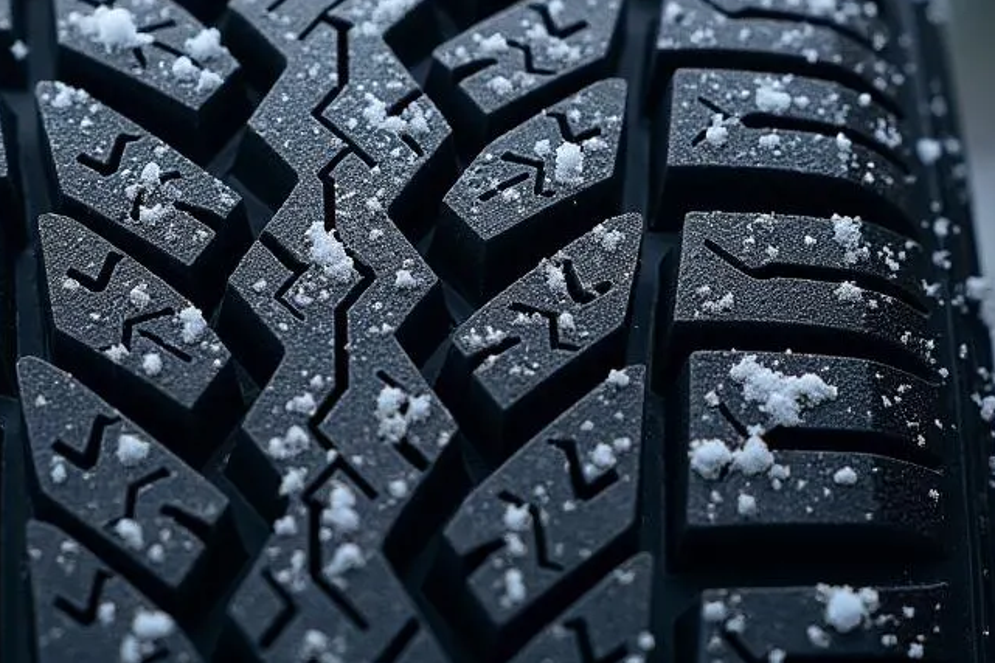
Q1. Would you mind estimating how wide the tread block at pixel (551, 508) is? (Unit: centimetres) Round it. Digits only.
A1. 2

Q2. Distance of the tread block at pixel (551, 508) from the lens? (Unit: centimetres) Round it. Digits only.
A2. 38

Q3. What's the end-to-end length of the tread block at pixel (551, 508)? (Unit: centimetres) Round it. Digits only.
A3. 5

